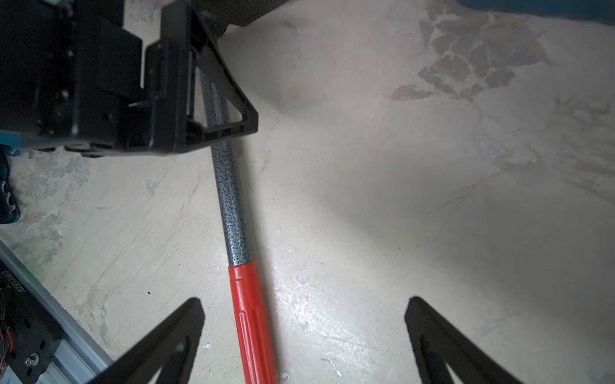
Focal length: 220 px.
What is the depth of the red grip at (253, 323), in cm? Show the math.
Actual size ≈ 2.7 cm
Edges: (236, 326), (267, 321)
Apparent size = sqrt((267 - 236)^2 + (326 - 321)^2) = 31 px
Depth = focal length * actual size / apparent size = 220 * 2.7 / 31 = 19.2 cm
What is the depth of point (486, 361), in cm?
6.1
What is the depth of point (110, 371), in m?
0.060
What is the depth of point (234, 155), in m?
0.209
